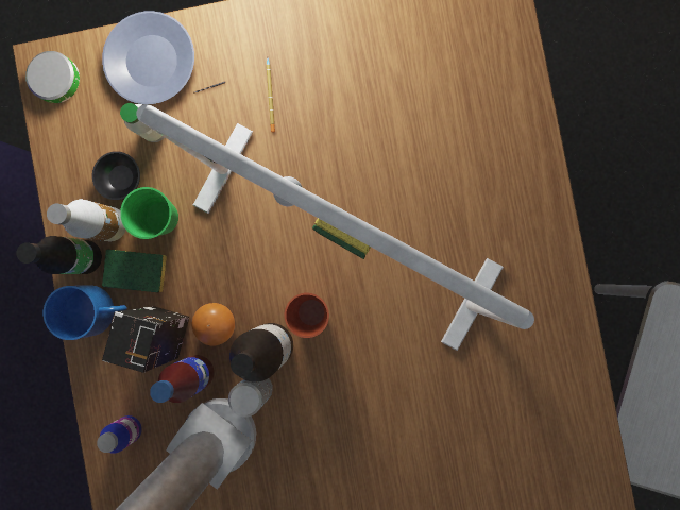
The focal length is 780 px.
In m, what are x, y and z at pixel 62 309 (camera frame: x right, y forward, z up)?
(-0.478, 1.338, -0.094)

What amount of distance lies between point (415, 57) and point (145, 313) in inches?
24.47

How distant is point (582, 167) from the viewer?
7.089ft

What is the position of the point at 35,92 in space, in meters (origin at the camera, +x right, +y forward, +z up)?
(-0.522, 1.332, 0.278)

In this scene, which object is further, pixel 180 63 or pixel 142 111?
pixel 180 63

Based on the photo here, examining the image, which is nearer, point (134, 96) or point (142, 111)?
point (142, 111)

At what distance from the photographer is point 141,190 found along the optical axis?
1264 mm

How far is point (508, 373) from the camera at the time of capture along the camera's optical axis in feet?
4.33

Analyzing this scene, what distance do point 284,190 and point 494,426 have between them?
659mm

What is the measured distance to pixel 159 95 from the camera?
1.34m

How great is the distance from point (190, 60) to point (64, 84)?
0.723ft

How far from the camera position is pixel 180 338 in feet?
4.32

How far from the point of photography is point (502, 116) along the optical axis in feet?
4.37

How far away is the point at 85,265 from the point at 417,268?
26.07 inches

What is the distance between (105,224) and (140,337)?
8.58 inches

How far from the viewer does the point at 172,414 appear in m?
1.34

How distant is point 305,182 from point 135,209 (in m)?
0.29

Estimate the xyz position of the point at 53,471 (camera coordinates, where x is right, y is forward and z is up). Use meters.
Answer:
(-0.733, 1.989, -0.553)

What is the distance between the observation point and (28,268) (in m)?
2.06

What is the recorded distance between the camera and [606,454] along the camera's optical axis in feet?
4.29
